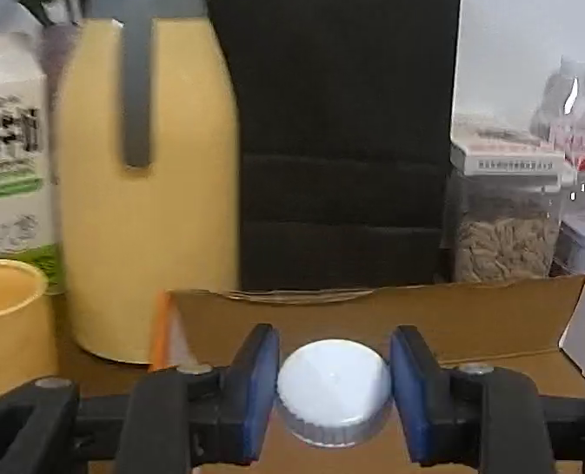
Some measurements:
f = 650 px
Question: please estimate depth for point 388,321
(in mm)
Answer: about 468 mm

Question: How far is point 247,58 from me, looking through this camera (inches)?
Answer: about 21.9 in

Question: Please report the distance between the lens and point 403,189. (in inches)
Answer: about 23.0 in

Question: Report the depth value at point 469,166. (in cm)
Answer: about 53.4 cm

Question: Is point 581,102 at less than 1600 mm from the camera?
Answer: yes

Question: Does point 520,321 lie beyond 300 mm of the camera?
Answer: yes

